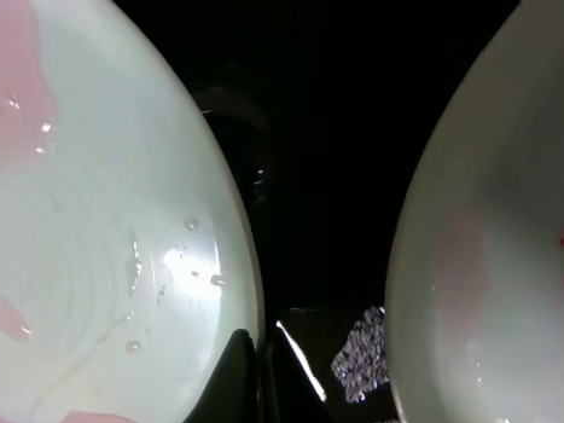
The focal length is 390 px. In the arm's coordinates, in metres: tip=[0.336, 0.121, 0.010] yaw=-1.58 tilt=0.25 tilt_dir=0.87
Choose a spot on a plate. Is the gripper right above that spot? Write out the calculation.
Plate: pixel (46, 230)
Where the gripper would land: (257, 329)
Gap right in the picture ≈ -0.062 m
Gap up in the picture ≈ 0.024 m
Picture right, in the arm's axes = (cos(yaw), sin(yaw)) = (cos(-1.58), sin(-1.58)) = (-0.009, -1.000)
Picture up, in the arm's axes = (-sin(yaw), cos(yaw)) = (1.000, -0.009)
Move = gap right × picture right + gap up × picture up = -0.062 × (-0.009, -1.000) + 0.024 × (1.000, -0.009) = (0.025, 0.062) m
New position = tip + move = (0.336, 0.121) + (0.025, 0.062) = (0.361, 0.183) m
Distance to move = √(0.025² + 0.062²) = 0.067 m
Lined up (within 0.02 m)? 0.067 ≥ 0.02, so no
